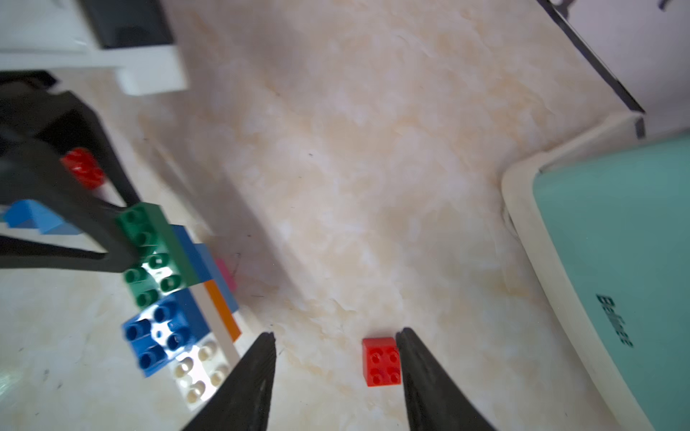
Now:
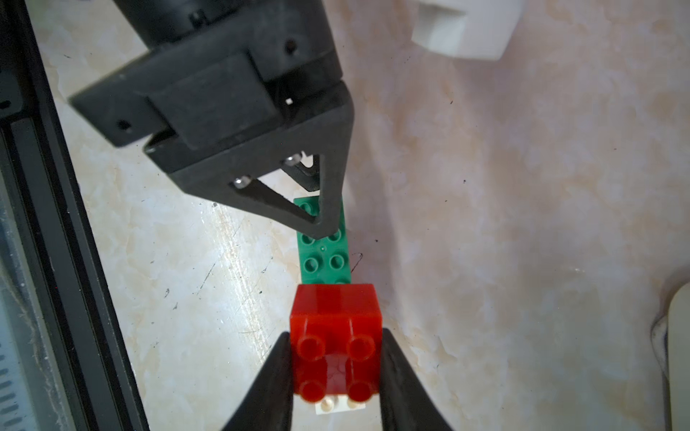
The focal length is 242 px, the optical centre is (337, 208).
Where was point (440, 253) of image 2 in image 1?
[309, 224]
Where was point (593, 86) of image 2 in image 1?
[388, 45]
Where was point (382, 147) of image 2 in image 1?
[227, 152]
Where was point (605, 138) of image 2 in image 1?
[412, 82]
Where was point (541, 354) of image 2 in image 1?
[426, 274]
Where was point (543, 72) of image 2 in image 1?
[345, 47]
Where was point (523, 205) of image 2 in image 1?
[367, 156]
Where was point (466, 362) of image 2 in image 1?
[365, 310]
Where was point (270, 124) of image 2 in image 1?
moved
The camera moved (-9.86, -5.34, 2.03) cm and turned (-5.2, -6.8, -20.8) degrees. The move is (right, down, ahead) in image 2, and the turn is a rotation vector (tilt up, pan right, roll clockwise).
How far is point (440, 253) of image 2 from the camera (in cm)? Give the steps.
Match in image 1: (309, 224)
Lens distortion: small
Without the rotation = (309, 224) rotated by (5.2, 6.8, 20.8) degrees = (337, 197)
Parallax in x = 337 - 440 = -103 px
Pixels from centre = 337 - 337 = 0 px
Depth = (focal length * move right - pixels from centre * move ahead) / parallax = (242 * (-9.86) - 0 * 2.03) / (-103) = (-2386.12 - 0) / (-103) = -2386.12 / (-103) = 23.2 cm
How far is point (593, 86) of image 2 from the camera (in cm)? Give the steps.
Match in image 1: (388, 45)
Lens distortion: small, but non-square pixels can throw off triangulation
Estimated depth ~ 24.4 cm
